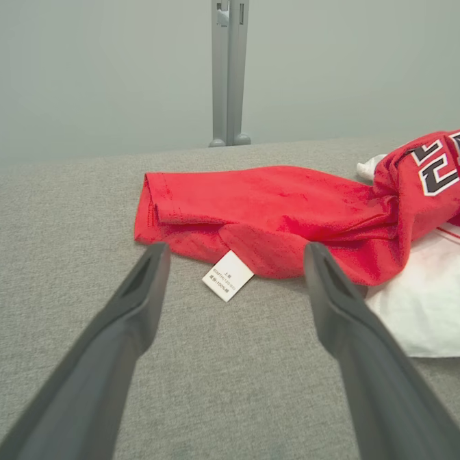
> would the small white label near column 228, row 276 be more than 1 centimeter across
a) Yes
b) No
a)
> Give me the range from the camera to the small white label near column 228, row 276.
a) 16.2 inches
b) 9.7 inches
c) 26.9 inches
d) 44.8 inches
b)
